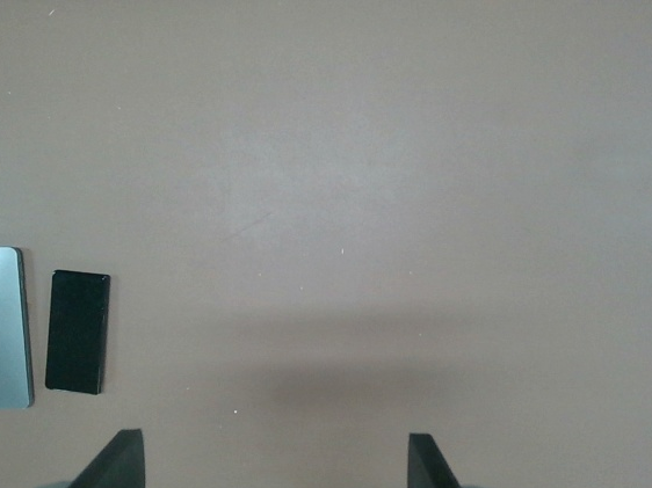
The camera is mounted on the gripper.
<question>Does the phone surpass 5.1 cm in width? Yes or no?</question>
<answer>Yes.</answer>
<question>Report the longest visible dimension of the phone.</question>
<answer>15.4 cm.</answer>
